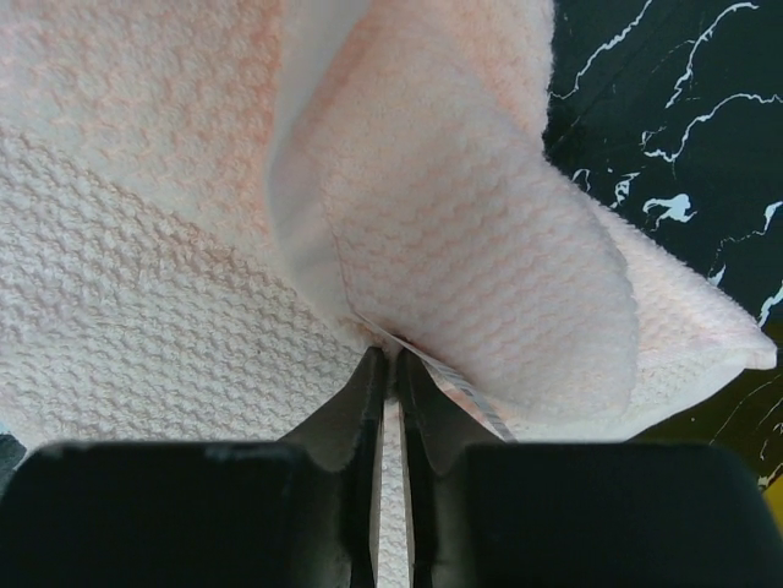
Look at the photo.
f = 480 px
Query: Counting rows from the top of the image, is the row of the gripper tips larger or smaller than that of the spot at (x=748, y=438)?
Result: The row number is smaller for the gripper tips.
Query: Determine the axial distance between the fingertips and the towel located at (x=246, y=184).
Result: It's 2.0 cm.
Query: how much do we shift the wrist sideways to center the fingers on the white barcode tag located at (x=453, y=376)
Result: Something like 1.9 cm right.
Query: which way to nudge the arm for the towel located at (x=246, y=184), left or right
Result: My answer: left.
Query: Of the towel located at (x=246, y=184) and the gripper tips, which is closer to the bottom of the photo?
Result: The gripper tips are nearer the bottom of the photo than the towel located at (x=246, y=184).
